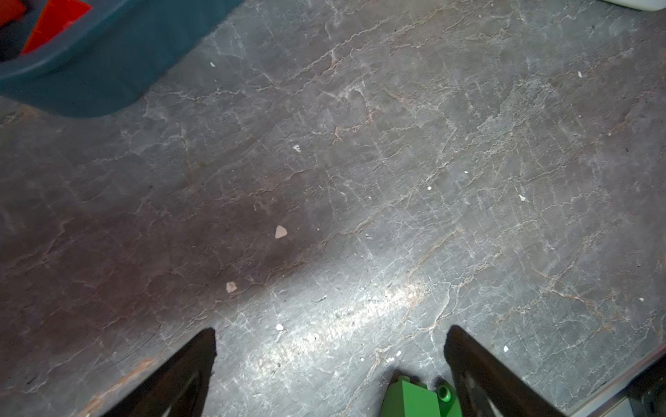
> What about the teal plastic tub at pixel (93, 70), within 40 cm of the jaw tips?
Yes
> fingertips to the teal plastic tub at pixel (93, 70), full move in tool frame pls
Left 11.1 cm, up 9.2 cm, forward 6.6 cm
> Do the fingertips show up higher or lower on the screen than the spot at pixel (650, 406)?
Higher
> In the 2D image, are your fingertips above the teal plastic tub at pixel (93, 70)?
No
